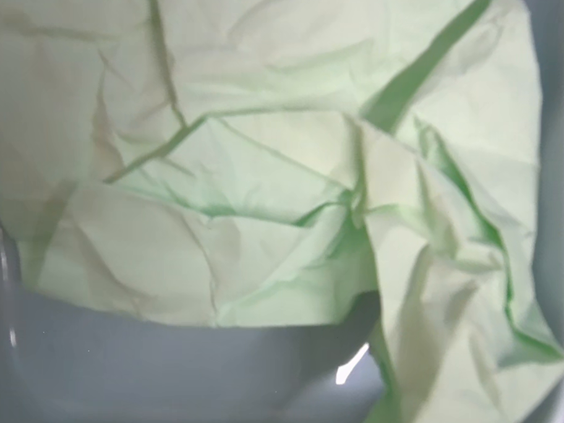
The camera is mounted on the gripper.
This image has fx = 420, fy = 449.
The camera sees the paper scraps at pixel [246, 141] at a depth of 0.08 m.
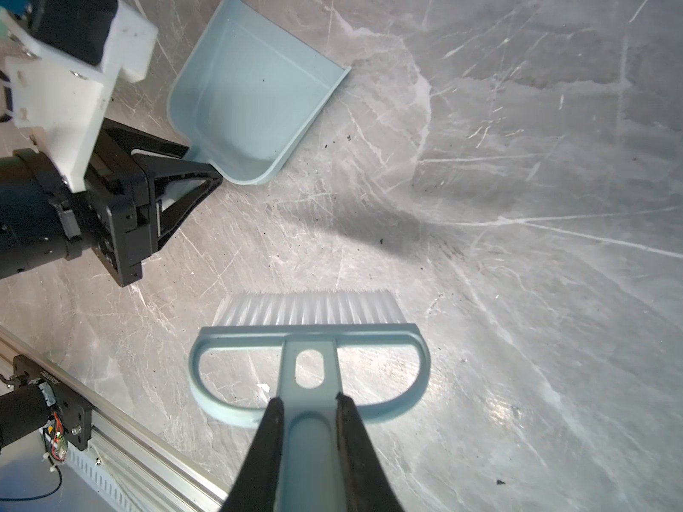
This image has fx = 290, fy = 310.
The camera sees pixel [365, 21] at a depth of 0.20 m.
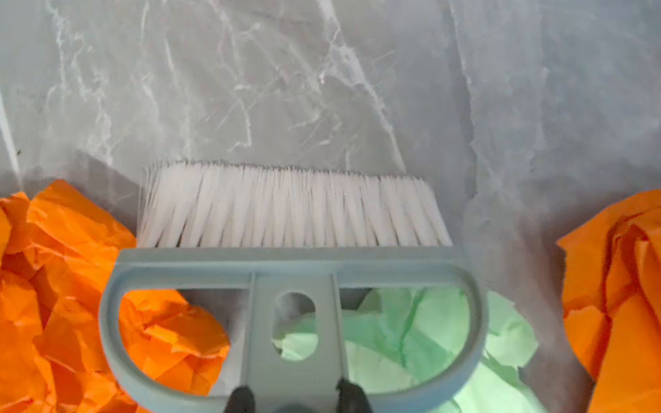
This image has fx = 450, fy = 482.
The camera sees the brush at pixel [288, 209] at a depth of 0.16 m.
